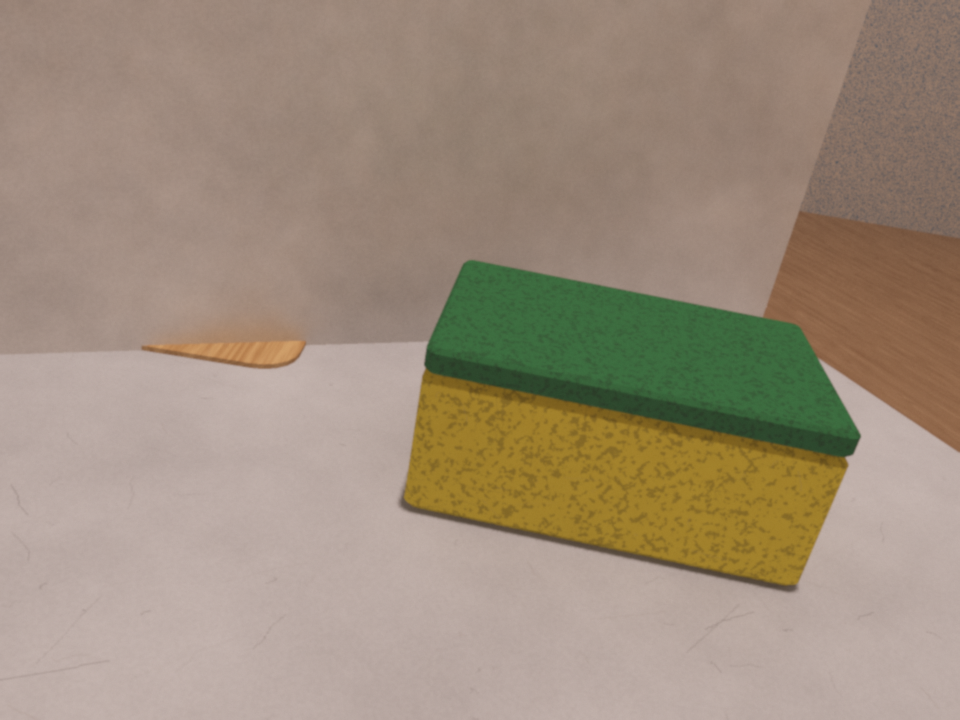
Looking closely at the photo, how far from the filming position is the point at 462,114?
0.23 meters

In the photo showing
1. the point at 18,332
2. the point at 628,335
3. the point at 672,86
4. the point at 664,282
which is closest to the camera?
the point at 628,335

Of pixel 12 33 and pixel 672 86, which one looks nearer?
pixel 12 33

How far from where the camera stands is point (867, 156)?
151.96 inches

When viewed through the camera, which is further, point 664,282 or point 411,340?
point 664,282

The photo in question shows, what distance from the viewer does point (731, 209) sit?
28.6 cm

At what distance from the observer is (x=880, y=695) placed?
0.521 feet

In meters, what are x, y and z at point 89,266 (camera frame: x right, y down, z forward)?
(-0.100, -0.024, 0.214)

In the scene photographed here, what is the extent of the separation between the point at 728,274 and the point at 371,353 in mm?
134

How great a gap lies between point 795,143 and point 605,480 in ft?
0.55

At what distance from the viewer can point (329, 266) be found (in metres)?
0.24

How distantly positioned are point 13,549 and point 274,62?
0.13 m

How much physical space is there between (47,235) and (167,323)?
0.04m

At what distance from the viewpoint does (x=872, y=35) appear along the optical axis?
11.911ft

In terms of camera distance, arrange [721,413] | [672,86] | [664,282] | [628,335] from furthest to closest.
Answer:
1. [664,282]
2. [672,86]
3. [628,335]
4. [721,413]

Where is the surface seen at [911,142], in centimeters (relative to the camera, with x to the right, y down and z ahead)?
(197.6, -99.6, 382.7)

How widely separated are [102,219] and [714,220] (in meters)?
0.19

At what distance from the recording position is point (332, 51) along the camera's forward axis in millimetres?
212

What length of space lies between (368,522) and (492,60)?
0.13m

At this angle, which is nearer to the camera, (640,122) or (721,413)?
(721,413)

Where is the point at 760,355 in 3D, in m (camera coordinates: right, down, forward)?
(0.065, -0.001, 0.192)

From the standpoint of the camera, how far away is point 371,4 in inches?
8.29

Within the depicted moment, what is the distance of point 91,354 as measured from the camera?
0.734 ft
